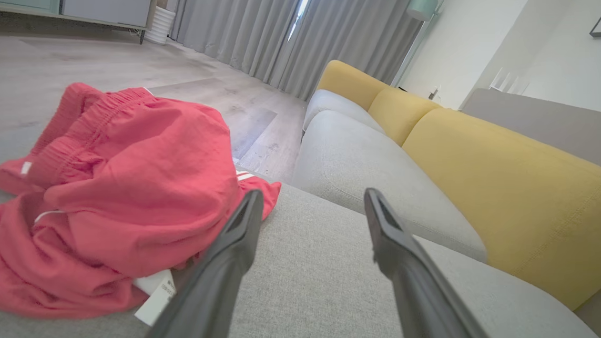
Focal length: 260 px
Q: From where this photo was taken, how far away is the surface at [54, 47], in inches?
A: 62.0
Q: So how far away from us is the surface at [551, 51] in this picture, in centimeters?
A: 148.2
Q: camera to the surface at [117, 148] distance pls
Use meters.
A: 0.194
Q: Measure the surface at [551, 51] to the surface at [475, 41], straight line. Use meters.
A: 0.558
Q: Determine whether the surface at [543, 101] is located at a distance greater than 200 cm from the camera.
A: No.
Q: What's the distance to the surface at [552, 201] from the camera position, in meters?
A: 0.643
